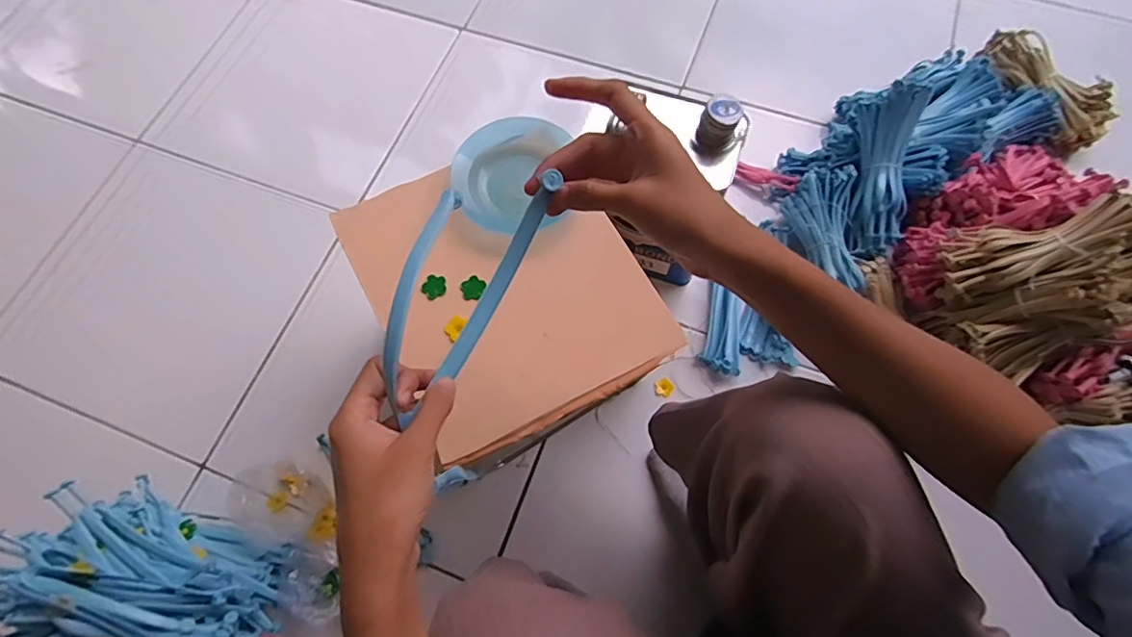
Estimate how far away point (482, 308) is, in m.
0.301
